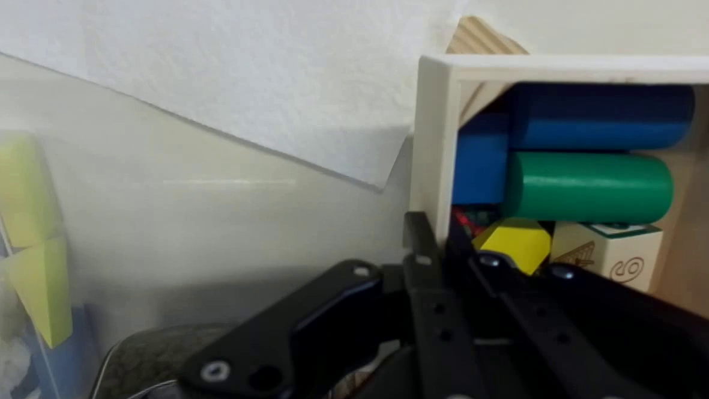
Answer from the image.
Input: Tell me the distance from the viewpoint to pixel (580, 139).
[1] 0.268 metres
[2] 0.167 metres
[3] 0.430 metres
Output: [2] 0.167 metres
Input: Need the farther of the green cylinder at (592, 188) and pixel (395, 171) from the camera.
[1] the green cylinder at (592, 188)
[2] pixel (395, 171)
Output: [2] pixel (395, 171)
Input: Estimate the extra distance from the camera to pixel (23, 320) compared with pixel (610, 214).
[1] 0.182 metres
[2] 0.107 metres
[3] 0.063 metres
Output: [2] 0.107 metres
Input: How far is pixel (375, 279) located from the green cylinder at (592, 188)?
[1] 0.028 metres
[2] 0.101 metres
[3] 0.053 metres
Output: [2] 0.101 metres
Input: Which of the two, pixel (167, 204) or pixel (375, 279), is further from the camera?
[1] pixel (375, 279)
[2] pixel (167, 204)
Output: [2] pixel (167, 204)
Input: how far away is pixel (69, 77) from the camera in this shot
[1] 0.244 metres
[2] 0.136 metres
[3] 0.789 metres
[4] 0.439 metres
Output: [1] 0.244 metres
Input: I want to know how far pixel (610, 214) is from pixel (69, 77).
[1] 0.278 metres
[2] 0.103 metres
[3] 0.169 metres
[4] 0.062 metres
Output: [1] 0.278 metres
